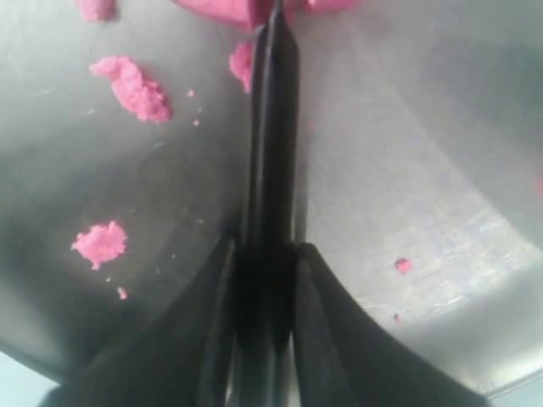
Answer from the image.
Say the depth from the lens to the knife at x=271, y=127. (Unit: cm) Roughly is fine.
10cm
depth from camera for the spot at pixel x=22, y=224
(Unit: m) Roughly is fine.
0.11m
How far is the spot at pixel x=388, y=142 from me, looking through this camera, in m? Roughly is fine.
0.11m
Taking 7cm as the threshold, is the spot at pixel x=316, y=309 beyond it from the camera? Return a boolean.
True
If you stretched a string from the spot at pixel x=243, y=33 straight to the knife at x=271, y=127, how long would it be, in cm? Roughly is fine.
2cm
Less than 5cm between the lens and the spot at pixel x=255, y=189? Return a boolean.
False
